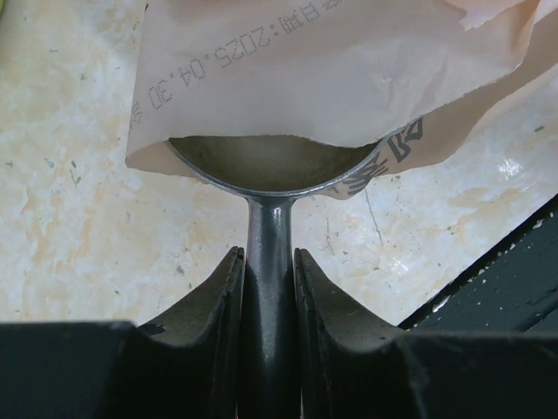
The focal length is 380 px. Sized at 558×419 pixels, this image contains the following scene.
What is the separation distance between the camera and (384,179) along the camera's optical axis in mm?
294

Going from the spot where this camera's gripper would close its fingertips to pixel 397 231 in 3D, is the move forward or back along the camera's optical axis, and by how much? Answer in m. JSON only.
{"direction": "forward", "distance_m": 0.154}

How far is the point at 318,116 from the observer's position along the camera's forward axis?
9.5 centimetres

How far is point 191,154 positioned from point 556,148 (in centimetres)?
28.4

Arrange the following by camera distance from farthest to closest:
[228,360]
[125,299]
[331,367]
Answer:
[125,299], [228,360], [331,367]

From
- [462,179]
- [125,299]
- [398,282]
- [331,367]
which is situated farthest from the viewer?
[125,299]

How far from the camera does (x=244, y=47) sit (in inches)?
3.79

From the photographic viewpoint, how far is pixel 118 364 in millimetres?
37

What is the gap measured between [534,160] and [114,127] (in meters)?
0.327

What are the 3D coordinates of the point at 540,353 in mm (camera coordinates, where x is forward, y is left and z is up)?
(33, -23, -13)

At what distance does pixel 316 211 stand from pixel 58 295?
0.829 feet

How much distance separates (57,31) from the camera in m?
0.293

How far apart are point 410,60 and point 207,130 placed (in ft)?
0.172

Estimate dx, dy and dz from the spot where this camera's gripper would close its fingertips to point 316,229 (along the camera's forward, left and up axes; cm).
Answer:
(15.9, -3.4, 0.3)

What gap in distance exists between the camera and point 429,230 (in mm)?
300

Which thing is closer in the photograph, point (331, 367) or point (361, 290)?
point (331, 367)

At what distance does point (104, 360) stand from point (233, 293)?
0.069 m

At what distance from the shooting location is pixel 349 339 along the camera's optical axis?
68 millimetres

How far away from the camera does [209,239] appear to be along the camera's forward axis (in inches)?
12.57

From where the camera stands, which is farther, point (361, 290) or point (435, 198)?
point (361, 290)

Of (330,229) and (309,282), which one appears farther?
(330,229)

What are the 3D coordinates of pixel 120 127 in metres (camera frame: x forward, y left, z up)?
(0.305, 0.130, 0.067)

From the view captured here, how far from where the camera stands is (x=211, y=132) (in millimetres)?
98

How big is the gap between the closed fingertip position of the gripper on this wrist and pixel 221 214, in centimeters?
17.1

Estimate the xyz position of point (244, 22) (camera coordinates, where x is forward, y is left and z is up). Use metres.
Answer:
(0.097, 0.009, 0.048)

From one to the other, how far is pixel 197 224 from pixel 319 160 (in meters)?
0.211

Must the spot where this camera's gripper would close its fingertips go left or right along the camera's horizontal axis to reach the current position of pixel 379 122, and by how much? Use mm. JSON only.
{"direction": "right", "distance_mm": 28}
